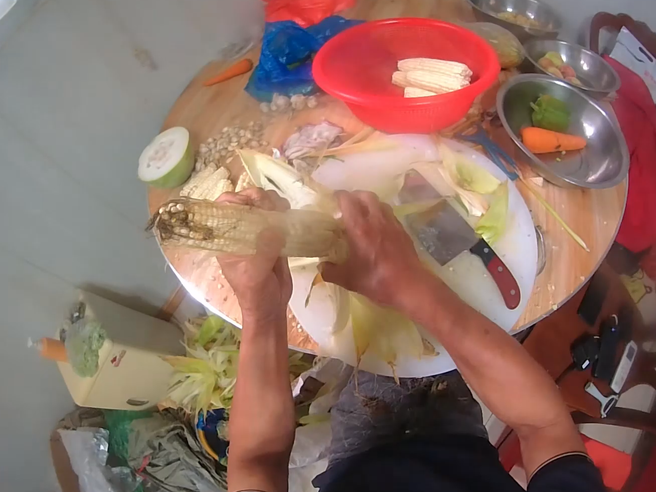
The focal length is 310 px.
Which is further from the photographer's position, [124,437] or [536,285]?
[124,437]

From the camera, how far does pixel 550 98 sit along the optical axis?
1.474ft

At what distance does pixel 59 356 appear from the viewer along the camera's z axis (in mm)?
645

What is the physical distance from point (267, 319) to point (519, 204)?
42.0 cm

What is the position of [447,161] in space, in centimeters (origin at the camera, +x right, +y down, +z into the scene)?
(20.5, -14.4, 48.9)

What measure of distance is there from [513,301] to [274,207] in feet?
1.109

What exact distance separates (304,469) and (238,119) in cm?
115.9

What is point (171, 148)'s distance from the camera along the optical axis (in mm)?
612

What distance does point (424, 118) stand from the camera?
48.9 cm

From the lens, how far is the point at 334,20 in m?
0.707

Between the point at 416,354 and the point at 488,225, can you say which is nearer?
the point at 416,354

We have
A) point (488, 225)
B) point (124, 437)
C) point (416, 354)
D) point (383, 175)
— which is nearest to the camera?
point (416, 354)

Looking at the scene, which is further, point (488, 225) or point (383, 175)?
point (383, 175)

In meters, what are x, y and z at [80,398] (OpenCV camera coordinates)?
(-0.809, 0.505, 0.674)

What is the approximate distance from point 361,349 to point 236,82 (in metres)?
0.821

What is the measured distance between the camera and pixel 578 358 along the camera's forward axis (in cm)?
56.1

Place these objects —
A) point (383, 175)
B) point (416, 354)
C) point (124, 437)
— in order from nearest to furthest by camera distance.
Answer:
point (416, 354), point (383, 175), point (124, 437)

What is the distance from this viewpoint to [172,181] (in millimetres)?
600

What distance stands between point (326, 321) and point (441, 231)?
22.2cm

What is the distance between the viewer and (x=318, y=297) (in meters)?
0.476

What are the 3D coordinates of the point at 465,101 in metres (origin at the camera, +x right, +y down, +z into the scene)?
(0.255, -0.264, 0.483)

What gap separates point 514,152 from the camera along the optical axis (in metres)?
0.497

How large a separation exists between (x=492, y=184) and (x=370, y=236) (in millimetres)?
283
